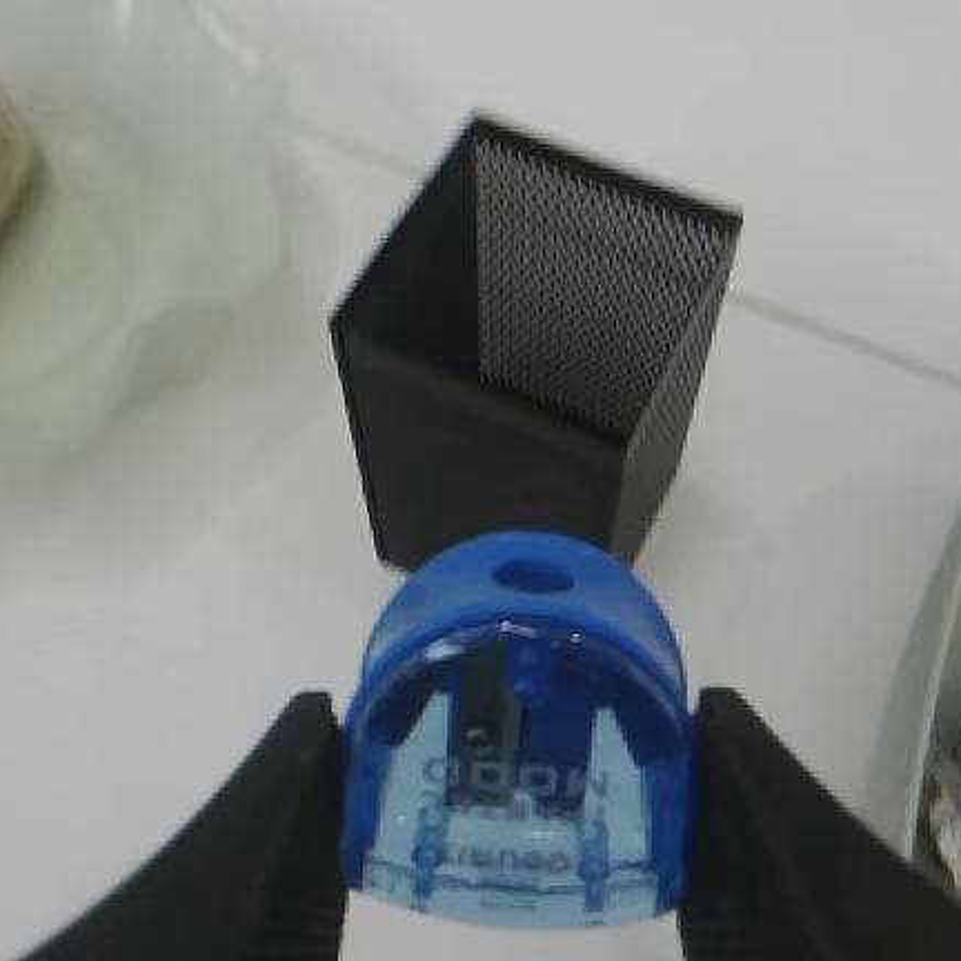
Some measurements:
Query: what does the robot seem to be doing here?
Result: it seems to be moving a blue sharpener to the black mesh holder, probably to drop it in.
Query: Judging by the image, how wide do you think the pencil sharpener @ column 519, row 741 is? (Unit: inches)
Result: about 1.3 inches
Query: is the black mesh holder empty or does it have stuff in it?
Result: it looks empty.
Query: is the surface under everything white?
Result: yes, it's white
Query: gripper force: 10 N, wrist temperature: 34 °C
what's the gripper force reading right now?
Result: the gripper force is 10 N.
